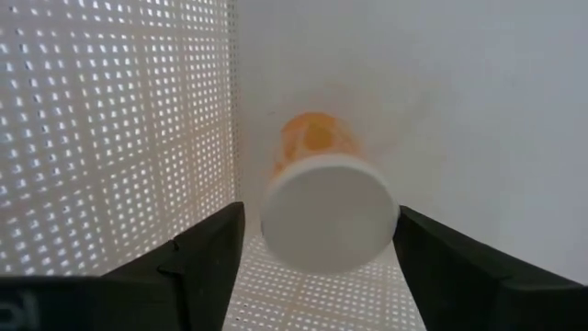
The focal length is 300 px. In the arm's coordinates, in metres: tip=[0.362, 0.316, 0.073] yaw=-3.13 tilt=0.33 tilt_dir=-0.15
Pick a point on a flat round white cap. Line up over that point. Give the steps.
Flat round white cap: at (327, 211)
Going straight down, the gripper lands at: (323, 219)
Gap right in the image ≈ 0.005 m
Gap up in the image ≈ 0.011 m
Image right, in the arm's axes = (cos(yaw), sin(yaw)) = (cos(-3.13), sin(-3.13)) = (-1.000, -0.012)
Image up, in the arm's axes = (-sin(yaw), cos(yaw)) = (0.012, -1.000)
Move = gap right * image right + gap up * image up = 0.005 * (-1.000, -0.012) + 0.011 * (0.012, -1.000) = (-0.005, -0.011) m
Target = tip + move = (0.362, 0.316) + (-0.005, -0.011) = (0.357, 0.305) m
Distance to move = sqrt((-0.005)^2 + (-0.011)^2) = 0.012 m
Lined up to begin with (within 0.02 m)? 0.012 < 0.02, so yes
